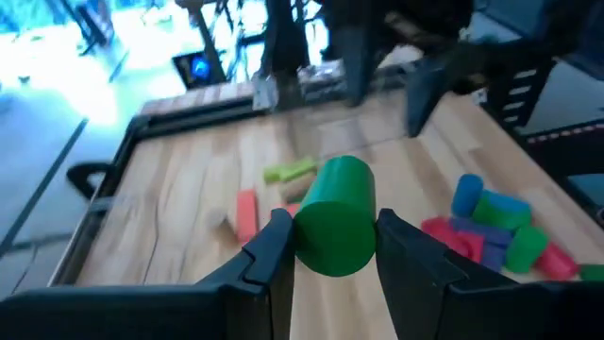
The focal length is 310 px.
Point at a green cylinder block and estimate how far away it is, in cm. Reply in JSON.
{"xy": [335, 222], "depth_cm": 10.0}
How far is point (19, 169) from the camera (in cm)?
224.1
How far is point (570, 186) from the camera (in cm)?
43.1
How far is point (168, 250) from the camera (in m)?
0.47
